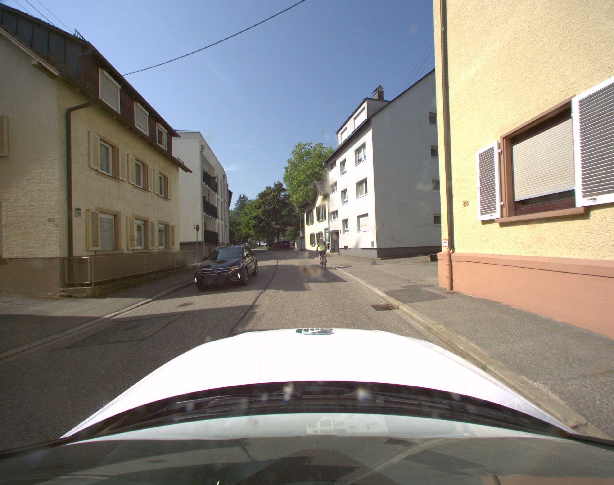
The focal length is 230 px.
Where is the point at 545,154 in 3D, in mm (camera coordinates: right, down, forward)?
(3889, -1422, 3818)

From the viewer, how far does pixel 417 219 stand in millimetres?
18174

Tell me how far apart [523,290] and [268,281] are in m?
7.42

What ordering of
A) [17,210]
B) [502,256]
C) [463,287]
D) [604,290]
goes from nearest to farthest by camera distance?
1. [604,290]
2. [502,256]
3. [463,287]
4. [17,210]

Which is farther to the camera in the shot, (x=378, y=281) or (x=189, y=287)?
(x=189, y=287)

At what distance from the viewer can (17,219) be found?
23.4ft

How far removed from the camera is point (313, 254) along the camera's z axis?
25.7 metres

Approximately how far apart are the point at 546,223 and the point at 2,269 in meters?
13.9

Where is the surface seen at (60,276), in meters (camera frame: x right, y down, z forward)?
(-7.75, 1.08, 7.11)

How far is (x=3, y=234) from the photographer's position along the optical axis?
7.15 m

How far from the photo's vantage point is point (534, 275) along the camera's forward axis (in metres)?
3.84

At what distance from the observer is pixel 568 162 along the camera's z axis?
3294mm

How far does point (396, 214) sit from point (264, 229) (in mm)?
36268

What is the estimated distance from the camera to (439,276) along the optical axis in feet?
21.6

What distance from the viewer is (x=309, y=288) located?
7.56 meters

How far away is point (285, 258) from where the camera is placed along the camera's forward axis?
22349 millimetres

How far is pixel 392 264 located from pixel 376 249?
359cm

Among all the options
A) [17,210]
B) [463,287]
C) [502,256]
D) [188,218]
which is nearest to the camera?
[502,256]

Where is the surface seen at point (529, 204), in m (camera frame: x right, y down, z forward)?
(4.18, -0.69, 4.41)

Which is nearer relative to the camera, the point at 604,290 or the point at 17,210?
the point at 604,290

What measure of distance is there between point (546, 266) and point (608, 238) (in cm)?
79

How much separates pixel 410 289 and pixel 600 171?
4332 mm

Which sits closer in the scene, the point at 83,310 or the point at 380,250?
the point at 83,310
